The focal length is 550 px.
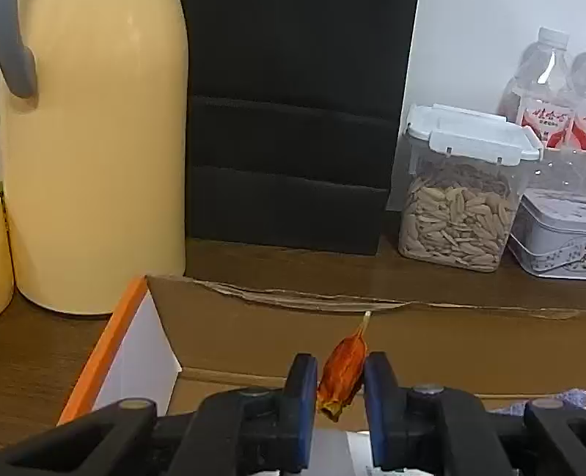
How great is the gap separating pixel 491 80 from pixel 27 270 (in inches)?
18.70

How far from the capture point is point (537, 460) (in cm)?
8.2

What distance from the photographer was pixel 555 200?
0.49m

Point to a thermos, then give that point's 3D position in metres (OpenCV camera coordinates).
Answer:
(97, 123), at (-0.121, -0.069, 0.316)

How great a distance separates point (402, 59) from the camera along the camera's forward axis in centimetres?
41.9

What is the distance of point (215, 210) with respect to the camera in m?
0.49

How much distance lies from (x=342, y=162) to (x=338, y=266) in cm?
9.0

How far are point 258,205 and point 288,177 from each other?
0.04m

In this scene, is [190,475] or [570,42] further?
[570,42]

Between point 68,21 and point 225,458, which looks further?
point 68,21

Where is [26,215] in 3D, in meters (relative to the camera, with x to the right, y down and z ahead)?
(-0.181, -0.015, 0.339)

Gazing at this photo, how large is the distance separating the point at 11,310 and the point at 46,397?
10.0 centimetres

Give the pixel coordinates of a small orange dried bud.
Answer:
(341, 378)

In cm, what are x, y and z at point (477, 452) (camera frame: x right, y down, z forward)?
(2.8, 3.3, 7.6)

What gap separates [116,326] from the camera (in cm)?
24.8

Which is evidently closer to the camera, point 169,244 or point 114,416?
point 114,416

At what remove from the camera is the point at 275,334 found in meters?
0.31

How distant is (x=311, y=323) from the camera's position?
0.30 meters

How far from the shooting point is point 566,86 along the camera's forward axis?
511mm
